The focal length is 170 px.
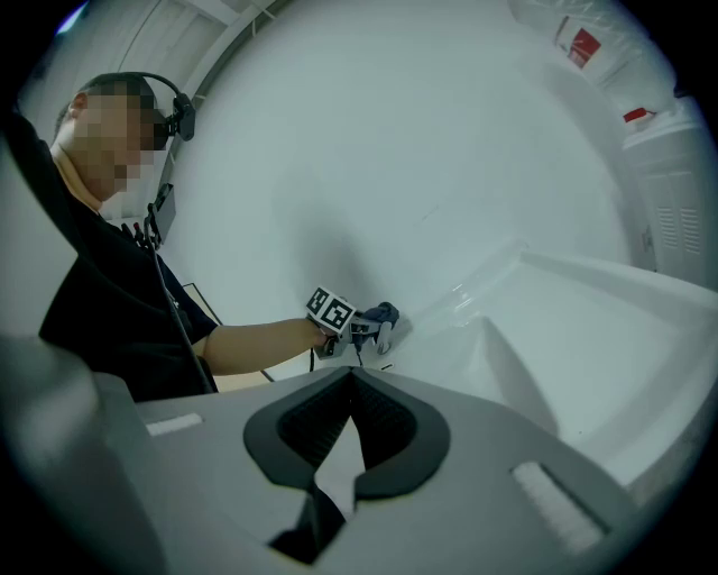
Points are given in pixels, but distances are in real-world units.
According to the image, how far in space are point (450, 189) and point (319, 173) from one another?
420 millimetres

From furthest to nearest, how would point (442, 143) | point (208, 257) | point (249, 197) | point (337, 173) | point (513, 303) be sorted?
point (208, 257), point (249, 197), point (337, 173), point (442, 143), point (513, 303)

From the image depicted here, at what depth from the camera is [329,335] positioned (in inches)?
13.85

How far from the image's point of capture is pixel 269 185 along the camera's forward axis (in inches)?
23.06

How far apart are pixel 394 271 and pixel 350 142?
0.442 m

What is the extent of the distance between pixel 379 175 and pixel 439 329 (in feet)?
1.554

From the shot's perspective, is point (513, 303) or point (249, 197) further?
point (249, 197)

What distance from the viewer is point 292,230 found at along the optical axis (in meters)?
0.604

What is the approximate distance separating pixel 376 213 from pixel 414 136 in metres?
0.265

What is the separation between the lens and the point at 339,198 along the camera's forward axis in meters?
0.513

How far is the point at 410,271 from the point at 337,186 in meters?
0.357

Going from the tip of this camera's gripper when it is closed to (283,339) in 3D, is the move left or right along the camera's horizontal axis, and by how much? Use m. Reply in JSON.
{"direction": "left", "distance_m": 0.140}

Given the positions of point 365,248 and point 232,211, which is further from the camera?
point 232,211

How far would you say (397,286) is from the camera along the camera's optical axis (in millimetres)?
523

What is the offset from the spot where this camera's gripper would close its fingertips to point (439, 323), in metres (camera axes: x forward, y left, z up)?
(0.336, -0.237, -0.057)

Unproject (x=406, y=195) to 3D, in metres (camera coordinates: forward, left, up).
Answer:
(0.445, -0.142, 0.256)

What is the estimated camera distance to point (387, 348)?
0.501 meters

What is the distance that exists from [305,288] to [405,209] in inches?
17.98

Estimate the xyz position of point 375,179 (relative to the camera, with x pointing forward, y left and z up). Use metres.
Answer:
(0.461, -0.054, 0.319)

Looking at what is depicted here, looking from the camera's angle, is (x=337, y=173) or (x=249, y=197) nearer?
(x=337, y=173)

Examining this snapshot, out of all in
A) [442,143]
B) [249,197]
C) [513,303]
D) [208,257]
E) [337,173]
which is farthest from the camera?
[208,257]

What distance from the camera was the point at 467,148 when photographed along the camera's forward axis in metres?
0.350

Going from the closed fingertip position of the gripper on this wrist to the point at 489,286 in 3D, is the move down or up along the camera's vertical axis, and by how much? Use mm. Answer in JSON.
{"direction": "up", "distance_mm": 48}

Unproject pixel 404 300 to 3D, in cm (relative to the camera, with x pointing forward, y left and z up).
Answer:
(52.6, -14.9, -4.9)

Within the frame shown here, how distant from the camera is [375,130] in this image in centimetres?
41.6

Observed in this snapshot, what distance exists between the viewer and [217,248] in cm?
78.5

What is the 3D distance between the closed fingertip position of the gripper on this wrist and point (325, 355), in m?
0.291
